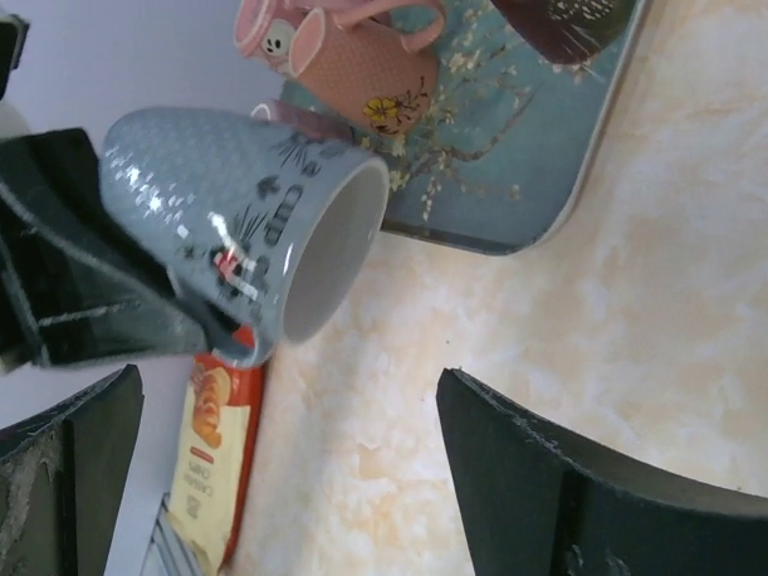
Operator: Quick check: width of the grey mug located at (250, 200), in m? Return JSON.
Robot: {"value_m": 0.096}
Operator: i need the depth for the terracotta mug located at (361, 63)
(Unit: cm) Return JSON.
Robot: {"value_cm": 40.9}
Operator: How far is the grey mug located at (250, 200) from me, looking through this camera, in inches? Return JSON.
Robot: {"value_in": 6.4}
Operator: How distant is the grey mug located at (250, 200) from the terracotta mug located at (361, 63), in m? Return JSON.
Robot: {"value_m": 0.295}
